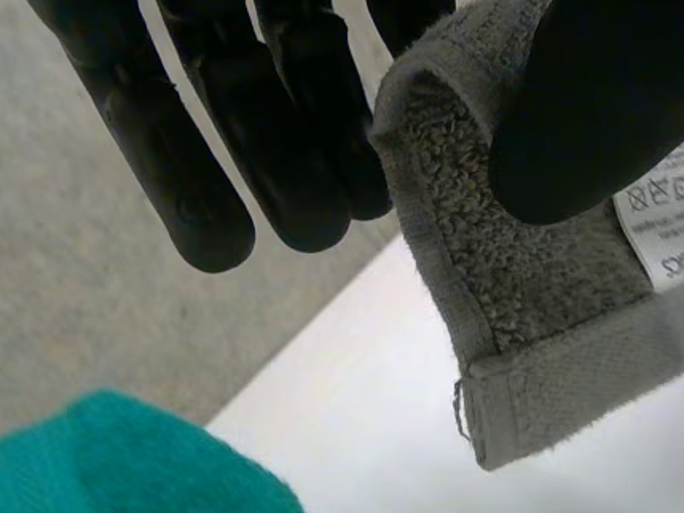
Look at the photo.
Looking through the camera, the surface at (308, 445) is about 45.6 cm away.
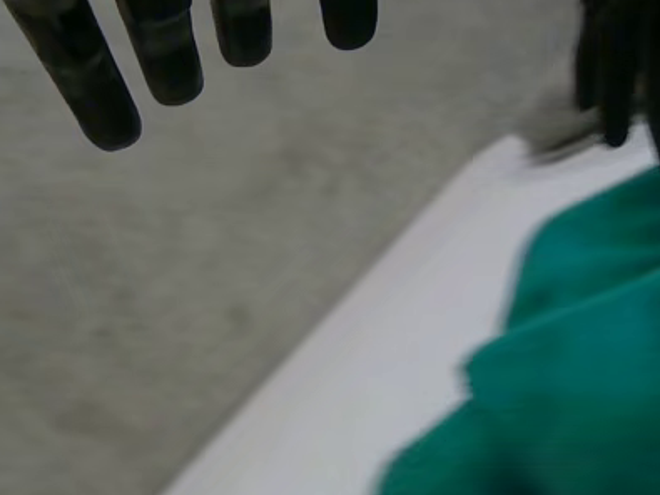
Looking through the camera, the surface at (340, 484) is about 37.2 cm away.
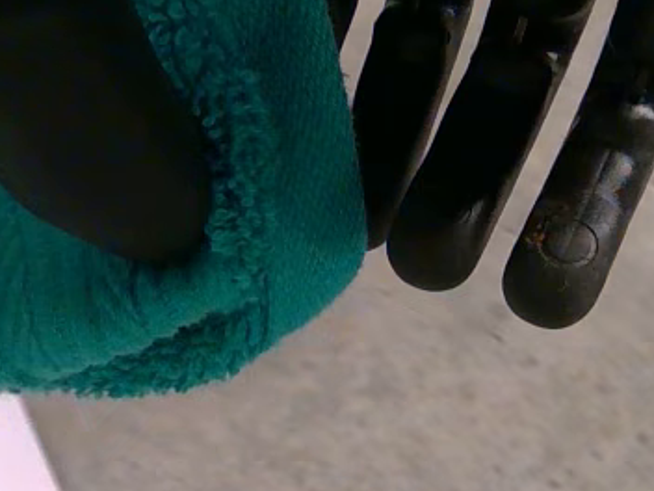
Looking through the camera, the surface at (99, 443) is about 62.6 cm away.
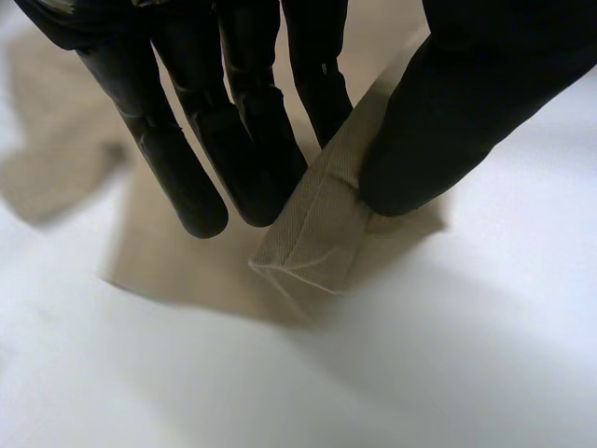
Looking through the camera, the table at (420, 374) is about 24.1 cm away.
